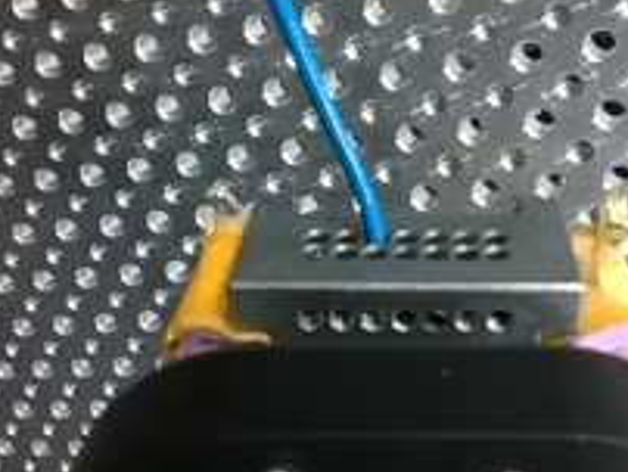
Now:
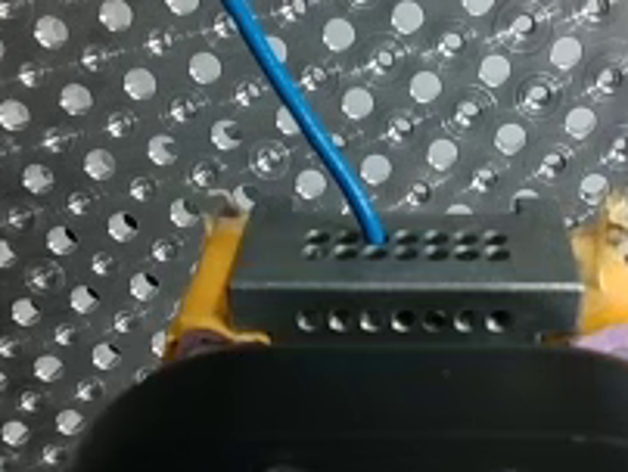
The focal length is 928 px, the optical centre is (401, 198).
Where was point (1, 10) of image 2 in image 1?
out of view
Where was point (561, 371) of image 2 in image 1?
on the gripper
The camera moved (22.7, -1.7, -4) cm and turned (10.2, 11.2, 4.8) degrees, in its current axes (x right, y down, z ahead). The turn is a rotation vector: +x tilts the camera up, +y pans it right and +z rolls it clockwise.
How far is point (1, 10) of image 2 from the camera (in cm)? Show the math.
Same point in image 1: out of view, so can't triangulate
Estimated depth: about 26.8 cm
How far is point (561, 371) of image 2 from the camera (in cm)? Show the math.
Same point in image 1: it moves with the camera, so can't triangulate
Estimated depth: about 8.3 cm
